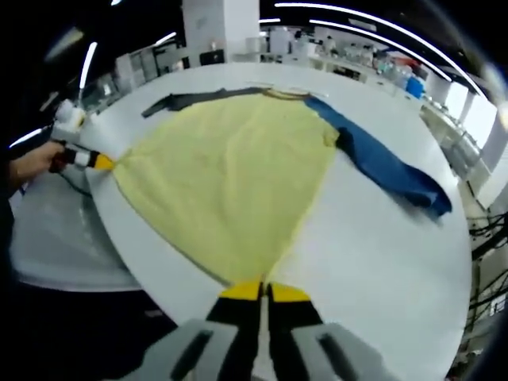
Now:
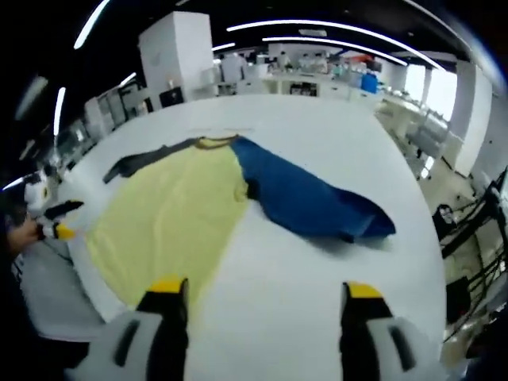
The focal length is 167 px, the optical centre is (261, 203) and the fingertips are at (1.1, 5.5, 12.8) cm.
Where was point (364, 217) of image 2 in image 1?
[429, 192]
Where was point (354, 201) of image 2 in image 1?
[420, 177]
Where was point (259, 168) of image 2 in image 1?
[339, 125]
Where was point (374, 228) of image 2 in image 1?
[437, 204]
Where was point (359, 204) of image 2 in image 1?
[425, 181]
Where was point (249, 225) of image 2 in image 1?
[339, 169]
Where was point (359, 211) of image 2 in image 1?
[425, 186]
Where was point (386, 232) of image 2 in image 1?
[445, 210]
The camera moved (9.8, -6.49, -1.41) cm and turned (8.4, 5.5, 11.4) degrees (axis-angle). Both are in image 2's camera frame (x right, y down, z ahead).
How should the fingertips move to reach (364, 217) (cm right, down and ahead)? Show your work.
Match in image 1: (429, 192)
Lens distortion: too large to triangulate
Depth ≈ 21.1 cm
Right of the camera ≈ 15.1 cm
Down from the camera ≈ 2.0 cm
Offset = (right, down, depth) − fingertips = (15.1, 2.0, 21.1) − (1.1, 5.5, 12.8) = (14.0, -3.5, 8.3) cm
Between the fingers? no
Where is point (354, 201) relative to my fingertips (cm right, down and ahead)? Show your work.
Match in image 1: (420, 177)
Lens distortion: too large to triangulate
Depth ≈ 23.7 cm
Right of the camera ≈ 14.7 cm
Down from the camera ≈ -0.4 cm
Offset = (right, down, depth) − fingertips = (14.7, -0.4, 23.7) − (1.1, 5.5, 12.8) = (13.6, -5.9, 10.9) cm
Between the fingers? no
